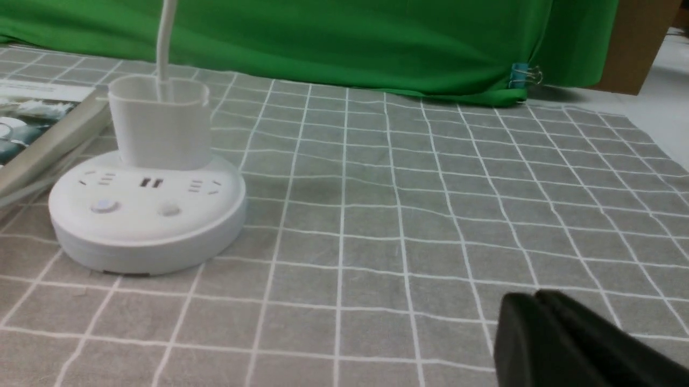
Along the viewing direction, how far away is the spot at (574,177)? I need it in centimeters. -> 51.3 cm
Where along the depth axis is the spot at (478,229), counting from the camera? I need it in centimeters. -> 41.3 cm
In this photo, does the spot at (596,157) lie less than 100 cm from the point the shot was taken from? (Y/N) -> Y
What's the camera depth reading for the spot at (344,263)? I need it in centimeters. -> 35.6 cm
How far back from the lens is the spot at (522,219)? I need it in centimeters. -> 43.6 cm
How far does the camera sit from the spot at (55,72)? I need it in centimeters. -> 59.7 cm
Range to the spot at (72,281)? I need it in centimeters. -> 31.1 cm
